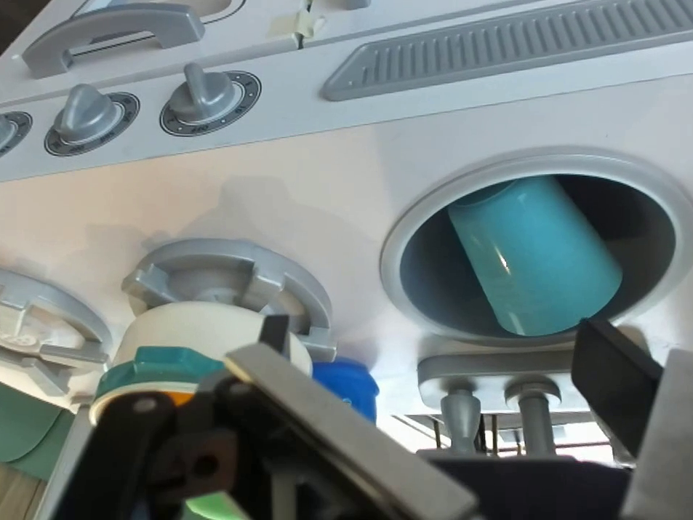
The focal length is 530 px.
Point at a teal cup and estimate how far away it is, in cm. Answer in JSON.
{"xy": [545, 266], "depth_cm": 28.4}
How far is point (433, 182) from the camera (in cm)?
25.1
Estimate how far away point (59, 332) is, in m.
0.37
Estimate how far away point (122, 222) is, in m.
0.29
